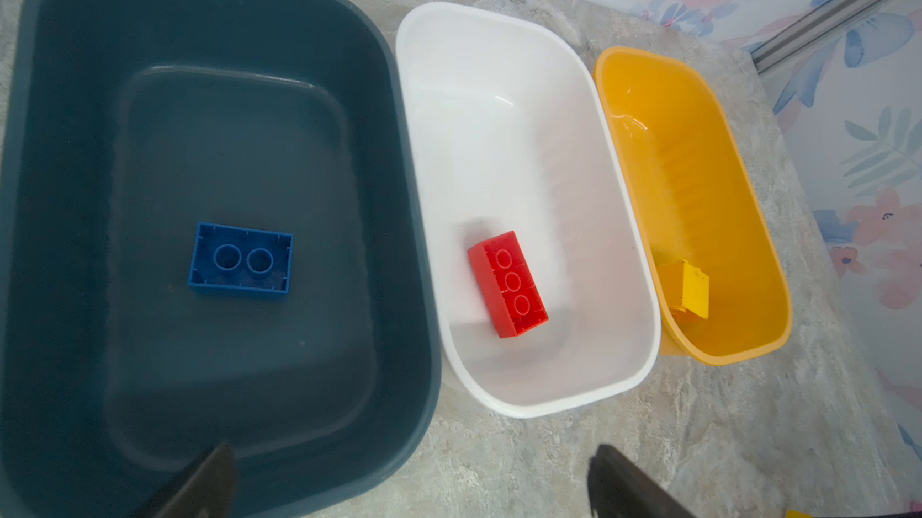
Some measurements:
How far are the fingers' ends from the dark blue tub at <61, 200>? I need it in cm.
18 cm
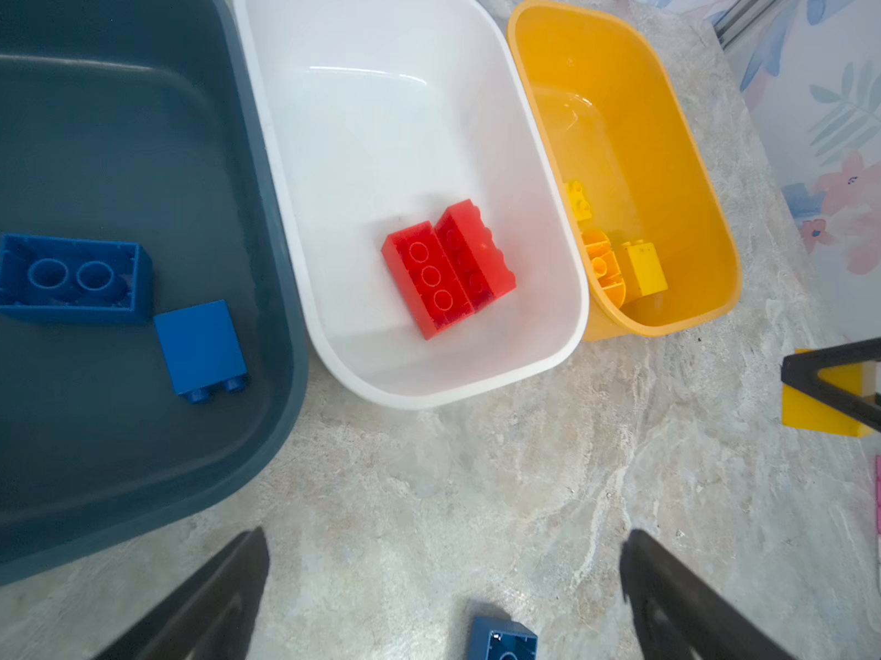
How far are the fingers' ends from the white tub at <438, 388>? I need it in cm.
9 cm
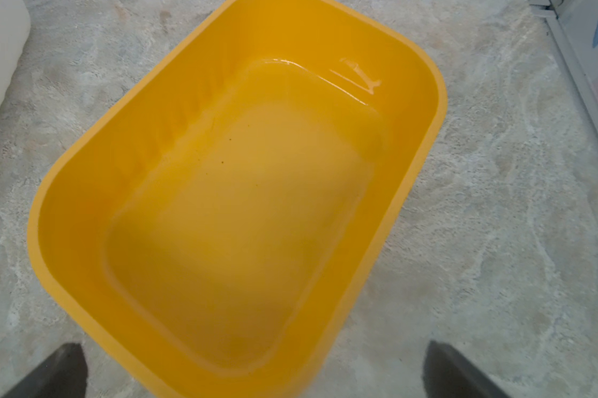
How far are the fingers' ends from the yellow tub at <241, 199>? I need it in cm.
16 cm
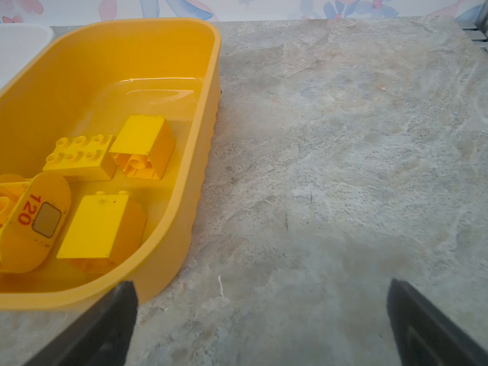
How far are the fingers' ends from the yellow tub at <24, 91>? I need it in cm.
24 cm
